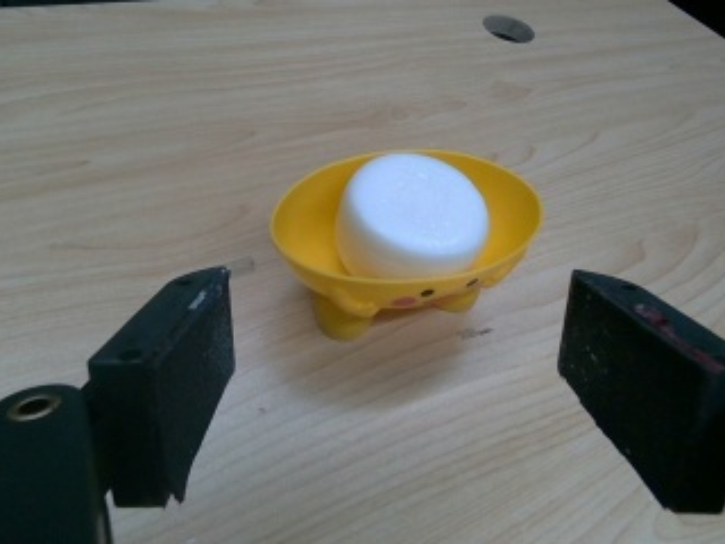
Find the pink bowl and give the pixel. The camera can't see the pink bowl from here.
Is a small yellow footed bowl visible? yes
